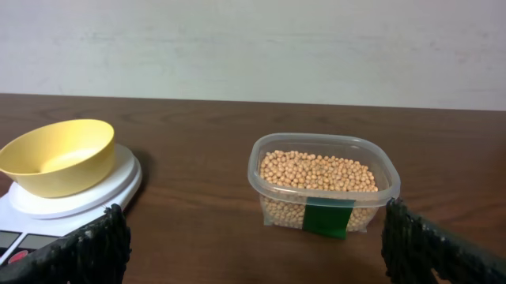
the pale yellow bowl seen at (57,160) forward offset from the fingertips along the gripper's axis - 8.7 in
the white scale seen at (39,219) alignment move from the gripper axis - left 9.3 in, down 5.0 in
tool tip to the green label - 7.8 in
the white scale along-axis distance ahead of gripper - 5.9 in
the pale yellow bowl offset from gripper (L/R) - left 10.1 in
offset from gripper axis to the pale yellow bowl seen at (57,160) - left 10.1 in, down 3.6 in
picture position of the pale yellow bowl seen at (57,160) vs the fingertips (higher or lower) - higher
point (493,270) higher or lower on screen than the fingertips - lower
